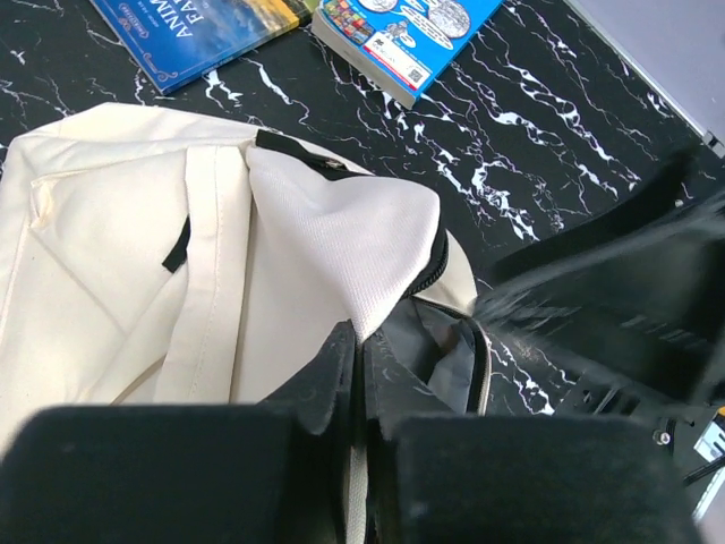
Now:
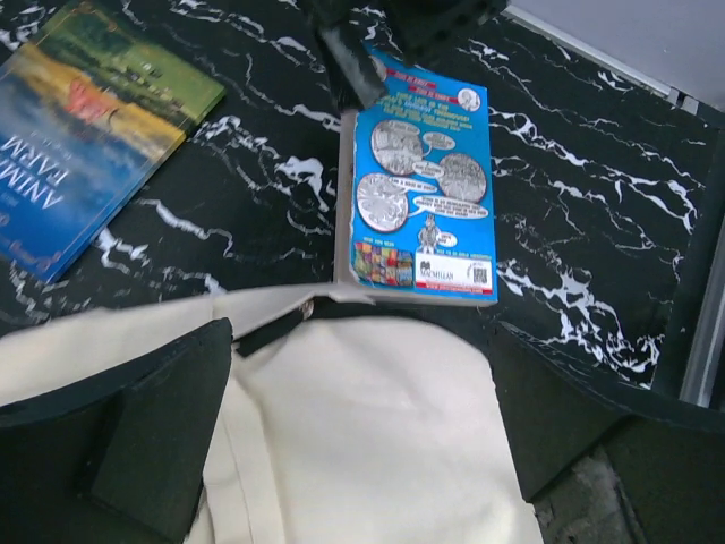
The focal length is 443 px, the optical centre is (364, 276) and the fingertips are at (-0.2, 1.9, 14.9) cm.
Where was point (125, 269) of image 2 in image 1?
[220, 104]
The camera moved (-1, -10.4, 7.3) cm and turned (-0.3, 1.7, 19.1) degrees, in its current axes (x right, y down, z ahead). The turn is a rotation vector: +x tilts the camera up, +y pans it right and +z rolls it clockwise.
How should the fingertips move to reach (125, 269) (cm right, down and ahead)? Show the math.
Match in image 1: (220, 104)
Lens distortion: small
With the camera's turn undone = (220, 104) rotated by (0.3, -1.7, -19.1) degrees = (156, 159)
Shift in y = 159 - 269 = -110 px
Pixels from centre = 159 - 276 = -117 px
Depth = (focal length * move down - pixels from centre * move ahead) / shift = (443 * (-10.4) - (-117) * 7.3) / (-110) = (-4607.2 - (-854.1)) / (-110) = -3753.1 / (-110) = 34.1 cm
Right of the camera ≈ -18.5 cm
Down from the camera ≈ -0.5 cm
Offset = (right, down, depth) - fingertips = (-18.5, -0.5, 34.1) - (-0.2, 1.9, 14.9) = (-18.3, -2.4, 19.2) cm
Between the fingers? no
